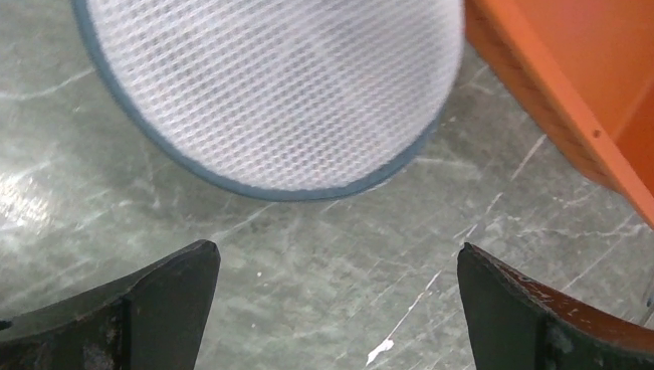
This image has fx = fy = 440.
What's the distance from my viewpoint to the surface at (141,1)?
16.0 cm
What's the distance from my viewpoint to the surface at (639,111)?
45.7 cm
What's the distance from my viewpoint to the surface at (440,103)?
21.2 cm
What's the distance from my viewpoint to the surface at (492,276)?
10.8 cm
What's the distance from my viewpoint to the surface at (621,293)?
55.3 cm
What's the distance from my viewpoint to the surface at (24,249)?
27.7 cm
